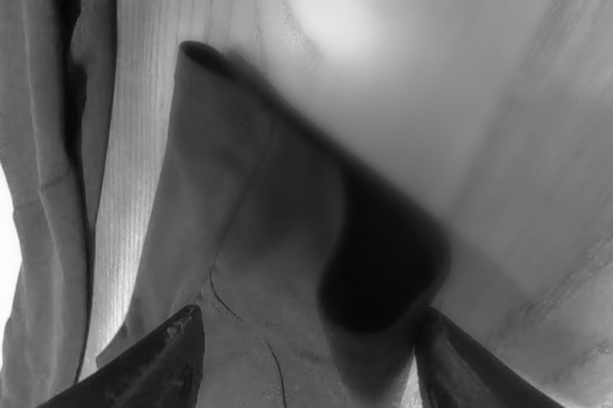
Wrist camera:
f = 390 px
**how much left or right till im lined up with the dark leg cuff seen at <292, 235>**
left: 0.6 cm

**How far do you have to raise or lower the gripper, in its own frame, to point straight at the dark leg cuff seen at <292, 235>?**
up: 0.9 cm

